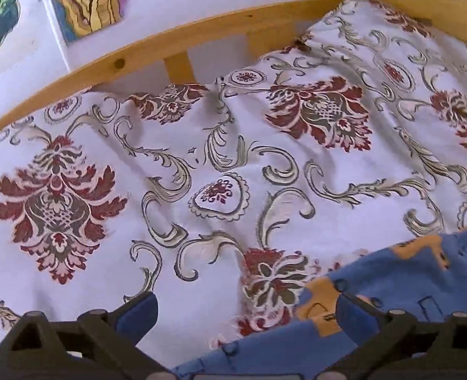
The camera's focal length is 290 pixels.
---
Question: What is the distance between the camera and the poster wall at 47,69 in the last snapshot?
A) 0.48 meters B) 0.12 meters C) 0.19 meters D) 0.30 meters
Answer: A

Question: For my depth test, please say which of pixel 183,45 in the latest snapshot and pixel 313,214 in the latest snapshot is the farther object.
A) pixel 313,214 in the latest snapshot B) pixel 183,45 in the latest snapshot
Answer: B

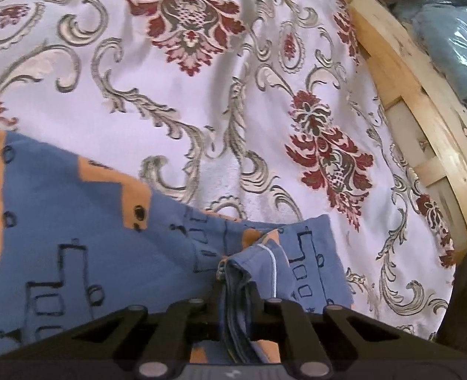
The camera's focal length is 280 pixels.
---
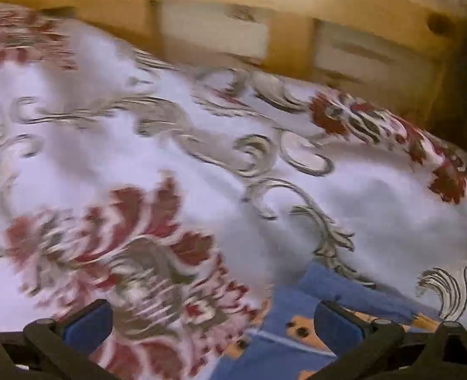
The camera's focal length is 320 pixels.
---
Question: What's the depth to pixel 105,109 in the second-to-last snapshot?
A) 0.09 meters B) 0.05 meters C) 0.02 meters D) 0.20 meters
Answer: D

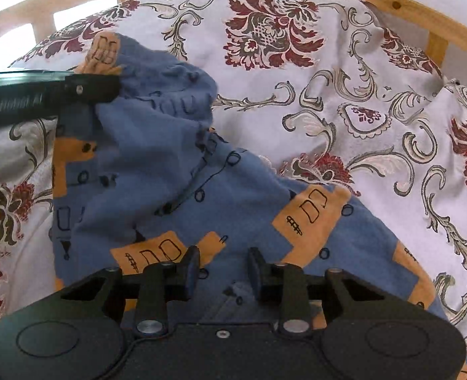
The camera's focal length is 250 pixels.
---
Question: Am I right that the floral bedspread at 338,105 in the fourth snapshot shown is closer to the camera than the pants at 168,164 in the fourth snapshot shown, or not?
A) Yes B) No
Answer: B

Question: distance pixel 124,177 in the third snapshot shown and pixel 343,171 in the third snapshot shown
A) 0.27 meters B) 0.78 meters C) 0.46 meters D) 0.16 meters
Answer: D

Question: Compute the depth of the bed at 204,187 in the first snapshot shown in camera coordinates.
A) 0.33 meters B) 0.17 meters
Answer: A

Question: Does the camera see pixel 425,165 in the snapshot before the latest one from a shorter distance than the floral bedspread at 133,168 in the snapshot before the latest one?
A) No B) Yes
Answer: B

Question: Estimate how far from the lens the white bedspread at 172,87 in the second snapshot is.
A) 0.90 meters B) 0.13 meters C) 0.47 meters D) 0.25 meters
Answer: D

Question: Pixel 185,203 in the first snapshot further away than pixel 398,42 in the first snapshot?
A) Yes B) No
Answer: B

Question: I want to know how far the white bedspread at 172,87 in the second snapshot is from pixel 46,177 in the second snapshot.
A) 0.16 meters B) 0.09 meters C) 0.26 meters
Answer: A

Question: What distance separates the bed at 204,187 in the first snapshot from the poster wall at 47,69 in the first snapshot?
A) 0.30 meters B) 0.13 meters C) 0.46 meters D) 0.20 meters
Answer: C

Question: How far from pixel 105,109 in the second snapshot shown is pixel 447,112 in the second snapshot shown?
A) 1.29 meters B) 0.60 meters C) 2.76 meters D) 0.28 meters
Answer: B

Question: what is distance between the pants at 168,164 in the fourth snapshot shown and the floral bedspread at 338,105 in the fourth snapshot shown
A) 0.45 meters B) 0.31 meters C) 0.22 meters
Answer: C

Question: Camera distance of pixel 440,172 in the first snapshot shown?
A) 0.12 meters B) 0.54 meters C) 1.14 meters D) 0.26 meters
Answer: D

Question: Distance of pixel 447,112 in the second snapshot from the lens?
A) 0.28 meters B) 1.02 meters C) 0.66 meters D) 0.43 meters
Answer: D

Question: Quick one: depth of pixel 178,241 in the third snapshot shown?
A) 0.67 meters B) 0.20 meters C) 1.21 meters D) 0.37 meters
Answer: B

